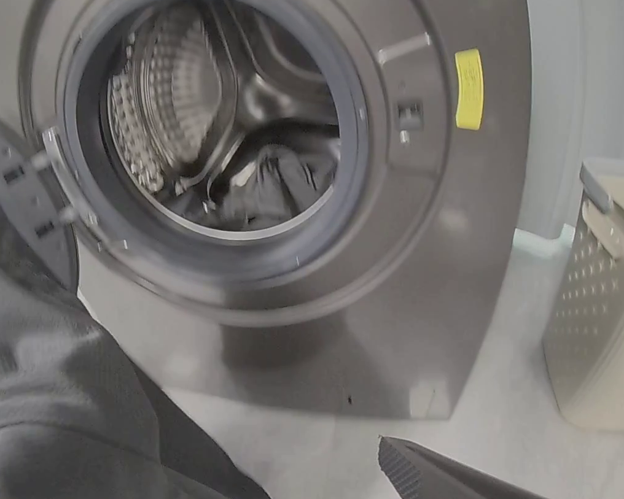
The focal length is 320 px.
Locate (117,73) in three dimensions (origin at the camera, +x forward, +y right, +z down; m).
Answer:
(0.310, -0.217, -0.219)

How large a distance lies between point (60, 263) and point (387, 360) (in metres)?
0.446

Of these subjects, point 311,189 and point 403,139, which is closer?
point 403,139

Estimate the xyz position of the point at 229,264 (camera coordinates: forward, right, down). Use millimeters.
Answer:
(381, -100, 18)

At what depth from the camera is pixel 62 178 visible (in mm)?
324

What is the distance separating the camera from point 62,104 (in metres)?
0.271

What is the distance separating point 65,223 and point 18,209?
0.063 metres

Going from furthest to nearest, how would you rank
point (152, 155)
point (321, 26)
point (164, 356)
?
point (152, 155) > point (164, 356) > point (321, 26)

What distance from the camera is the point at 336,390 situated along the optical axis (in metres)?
0.467

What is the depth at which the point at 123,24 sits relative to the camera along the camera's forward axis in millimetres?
239

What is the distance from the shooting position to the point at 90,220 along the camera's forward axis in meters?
0.360

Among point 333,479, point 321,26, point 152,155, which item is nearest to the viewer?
point 321,26

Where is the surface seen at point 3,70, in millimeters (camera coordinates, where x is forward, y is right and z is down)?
(242, -349, -235)

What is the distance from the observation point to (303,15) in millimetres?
222

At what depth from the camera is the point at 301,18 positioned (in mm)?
223

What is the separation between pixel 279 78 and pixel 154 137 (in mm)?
285

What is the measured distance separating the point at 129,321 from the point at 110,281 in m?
0.091

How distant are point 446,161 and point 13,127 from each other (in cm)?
49.5

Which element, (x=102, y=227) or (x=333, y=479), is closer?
(x=102, y=227)

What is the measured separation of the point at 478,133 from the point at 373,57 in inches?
4.02

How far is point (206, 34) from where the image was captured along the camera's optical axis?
1.595 feet

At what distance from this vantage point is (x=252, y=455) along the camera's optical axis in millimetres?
472

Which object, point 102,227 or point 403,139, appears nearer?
point 403,139
